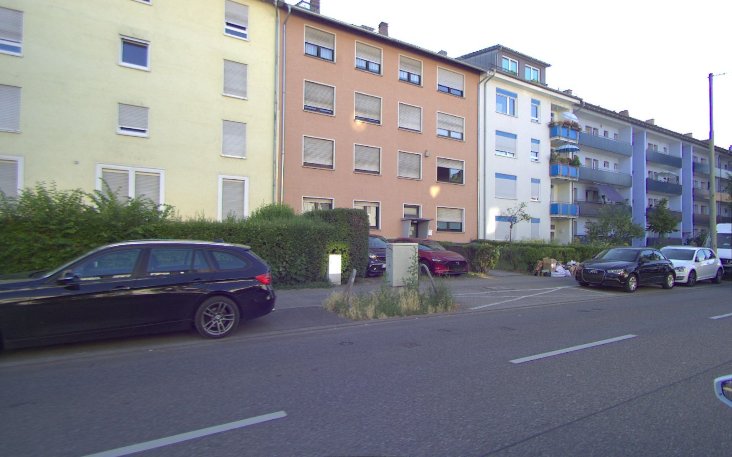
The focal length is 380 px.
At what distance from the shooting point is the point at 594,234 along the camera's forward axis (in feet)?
74.9

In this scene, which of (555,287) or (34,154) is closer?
(555,287)

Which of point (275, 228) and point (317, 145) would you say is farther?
point (317, 145)

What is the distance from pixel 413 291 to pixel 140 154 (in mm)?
13146

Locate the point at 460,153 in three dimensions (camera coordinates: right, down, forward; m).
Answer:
(5.94, -4.87, 24.40)

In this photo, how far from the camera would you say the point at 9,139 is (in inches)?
529

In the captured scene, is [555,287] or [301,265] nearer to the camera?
[301,265]

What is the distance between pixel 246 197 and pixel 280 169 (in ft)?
6.87

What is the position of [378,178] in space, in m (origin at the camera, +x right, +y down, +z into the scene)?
(0.51, -2.84, 21.20)

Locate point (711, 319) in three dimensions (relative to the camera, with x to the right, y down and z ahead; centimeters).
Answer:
(644, 159, 705)

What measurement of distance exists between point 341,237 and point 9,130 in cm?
1274

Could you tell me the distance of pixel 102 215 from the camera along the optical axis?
874 cm

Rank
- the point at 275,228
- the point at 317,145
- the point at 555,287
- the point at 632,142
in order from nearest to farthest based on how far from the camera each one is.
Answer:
1. the point at 275,228
2. the point at 555,287
3. the point at 317,145
4. the point at 632,142

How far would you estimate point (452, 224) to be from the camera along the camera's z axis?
2438 centimetres

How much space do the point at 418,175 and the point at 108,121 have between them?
15.4m

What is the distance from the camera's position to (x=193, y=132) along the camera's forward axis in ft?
54.0

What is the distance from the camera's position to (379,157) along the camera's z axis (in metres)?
21.3

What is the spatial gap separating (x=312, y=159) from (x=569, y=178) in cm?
2216

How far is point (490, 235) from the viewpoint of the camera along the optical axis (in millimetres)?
25696

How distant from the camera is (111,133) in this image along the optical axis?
49.0ft

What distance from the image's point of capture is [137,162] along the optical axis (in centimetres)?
1537

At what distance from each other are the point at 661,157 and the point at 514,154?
22459 millimetres

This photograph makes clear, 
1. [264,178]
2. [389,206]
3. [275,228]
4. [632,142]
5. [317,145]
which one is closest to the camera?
[275,228]
